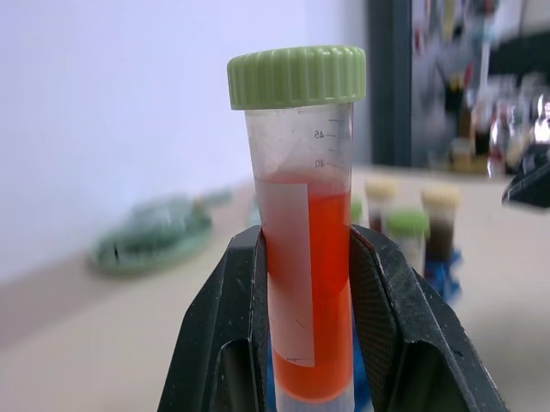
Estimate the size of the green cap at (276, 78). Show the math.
Physical size ≈ 3.1 cm
Opposite edges: (229, 83), (365, 71)
Apparent size = √((365 - 229)² + (83 - 71)²) = 137 px
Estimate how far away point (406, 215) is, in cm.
27.7
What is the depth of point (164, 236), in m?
0.507
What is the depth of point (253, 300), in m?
0.066
